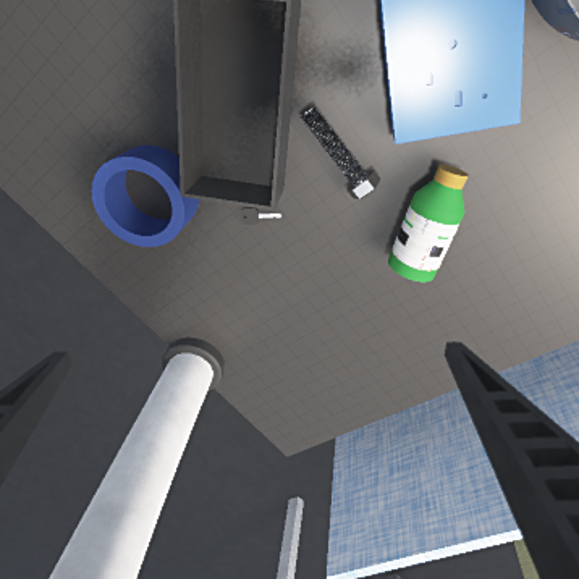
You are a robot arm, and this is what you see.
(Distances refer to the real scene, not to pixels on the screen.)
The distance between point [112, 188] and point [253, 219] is 15.9 cm.
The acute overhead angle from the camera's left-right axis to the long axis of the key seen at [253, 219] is 5°.
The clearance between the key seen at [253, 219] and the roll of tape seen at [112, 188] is 5.2 cm.
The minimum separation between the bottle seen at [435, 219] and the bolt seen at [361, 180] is 3.8 cm.
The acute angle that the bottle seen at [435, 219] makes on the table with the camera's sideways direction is 77°.
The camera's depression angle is 56°.
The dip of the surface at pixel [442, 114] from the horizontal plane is 0°.
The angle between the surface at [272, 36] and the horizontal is 0°.
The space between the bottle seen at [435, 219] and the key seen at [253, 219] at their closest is 13.2 cm.
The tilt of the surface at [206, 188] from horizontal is 89°.
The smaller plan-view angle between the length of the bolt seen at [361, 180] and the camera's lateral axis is 50°.
